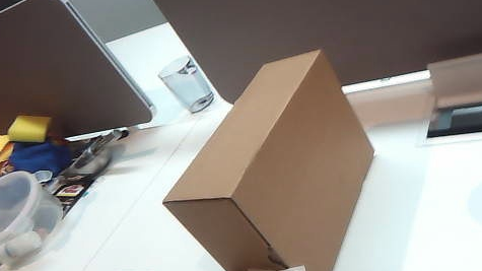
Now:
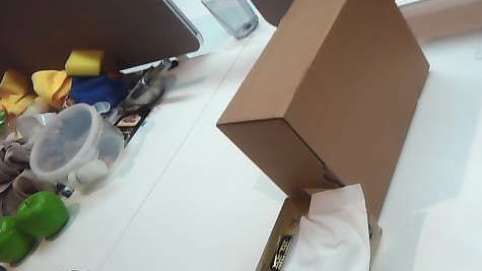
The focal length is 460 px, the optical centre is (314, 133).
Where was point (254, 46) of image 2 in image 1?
[207, 121]
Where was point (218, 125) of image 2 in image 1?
[165, 202]
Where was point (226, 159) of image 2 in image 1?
[170, 235]
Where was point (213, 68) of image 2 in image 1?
[164, 140]
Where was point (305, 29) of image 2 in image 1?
[258, 113]
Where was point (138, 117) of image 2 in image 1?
[80, 187]
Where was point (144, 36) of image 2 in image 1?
[96, 105]
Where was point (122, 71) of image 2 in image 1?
[68, 139]
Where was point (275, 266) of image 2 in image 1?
out of view
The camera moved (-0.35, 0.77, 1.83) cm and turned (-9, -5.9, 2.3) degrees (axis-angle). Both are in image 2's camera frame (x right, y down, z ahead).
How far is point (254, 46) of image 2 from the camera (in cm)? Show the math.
Same point in image 1: (207, 121)
Lens distortion: small
With the camera's turn undone = (207, 121) rotated by (9, 5.9, -2.3) degrees = (253, 52)
Parallax in y = 52 - 46 = 6 px, too small to triangulate
Depth by eye ≈ 94.8 cm
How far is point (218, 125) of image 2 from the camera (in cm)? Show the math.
Same point in image 1: (165, 202)
Lens distortion: small
With the camera's turn undone = (165, 202) rotated by (9, 5.9, -2.3) degrees = (219, 133)
Parallax in y = 133 - 125 = 8 px, too small to triangulate
Depth by eye ≈ 43.8 cm
